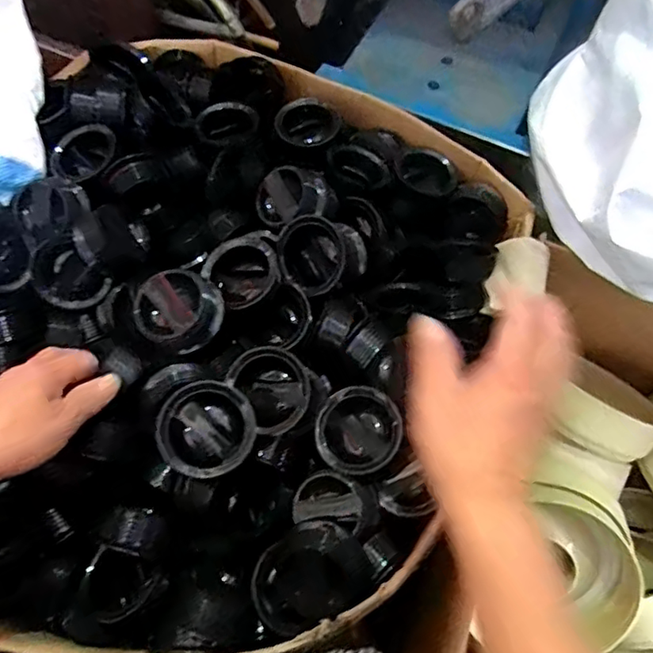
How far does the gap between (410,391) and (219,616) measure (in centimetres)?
24.2

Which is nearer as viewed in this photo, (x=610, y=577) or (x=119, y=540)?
(x=119, y=540)

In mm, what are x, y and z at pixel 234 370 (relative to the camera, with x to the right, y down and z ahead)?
(-72, 34, 442)

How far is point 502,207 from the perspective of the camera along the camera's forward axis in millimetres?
583

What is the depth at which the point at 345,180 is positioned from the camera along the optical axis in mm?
591

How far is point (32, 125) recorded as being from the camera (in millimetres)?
558

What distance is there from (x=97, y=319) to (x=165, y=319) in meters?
0.128

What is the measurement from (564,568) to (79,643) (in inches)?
16.95

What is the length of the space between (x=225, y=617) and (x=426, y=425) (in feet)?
0.782

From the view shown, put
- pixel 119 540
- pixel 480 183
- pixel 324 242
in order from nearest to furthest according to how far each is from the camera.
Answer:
pixel 119 540 < pixel 324 242 < pixel 480 183

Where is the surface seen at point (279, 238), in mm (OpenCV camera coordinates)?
(-42, -79, 508)

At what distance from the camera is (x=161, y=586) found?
0.438 m

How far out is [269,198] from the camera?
1.776 ft

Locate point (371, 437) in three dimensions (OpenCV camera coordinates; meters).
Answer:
(0.038, 0.094, 0.482)

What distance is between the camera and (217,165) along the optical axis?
600 mm

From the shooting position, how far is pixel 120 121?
1.915 feet

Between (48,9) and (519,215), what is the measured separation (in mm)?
700

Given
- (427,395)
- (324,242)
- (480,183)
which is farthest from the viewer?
(480,183)

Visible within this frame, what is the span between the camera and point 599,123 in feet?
1.527

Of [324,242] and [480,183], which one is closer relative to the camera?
[324,242]

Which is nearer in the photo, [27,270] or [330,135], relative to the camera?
[27,270]

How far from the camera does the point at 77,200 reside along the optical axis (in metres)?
0.545

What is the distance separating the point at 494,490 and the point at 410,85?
608 mm
